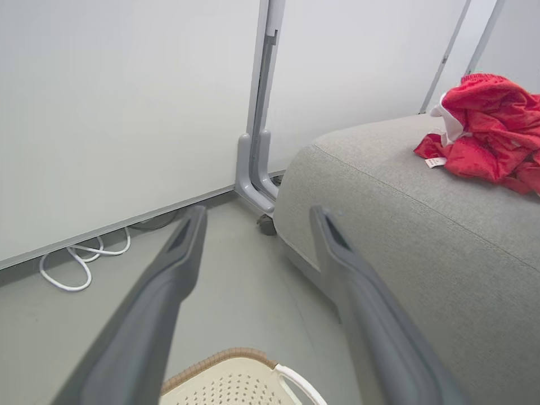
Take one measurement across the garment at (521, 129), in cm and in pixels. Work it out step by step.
True size ≈ 13.7 cm
Edges: (498, 184), (537, 94)
Apparent size = sqrt((537 - 498)^2 + (184 - 94)^2) = 98 px
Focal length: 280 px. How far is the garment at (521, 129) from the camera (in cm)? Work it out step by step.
Distance = focal length * true size / apparent size = 280 * 13.7 / 98 = 39.1 cm
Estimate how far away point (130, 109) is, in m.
0.545
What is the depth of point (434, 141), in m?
0.471
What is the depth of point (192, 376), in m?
0.337
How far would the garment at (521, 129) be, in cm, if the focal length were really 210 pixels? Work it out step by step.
Distance = focal length * true size / apparent size = 210 * 13.7 / 98 = 29.4 cm
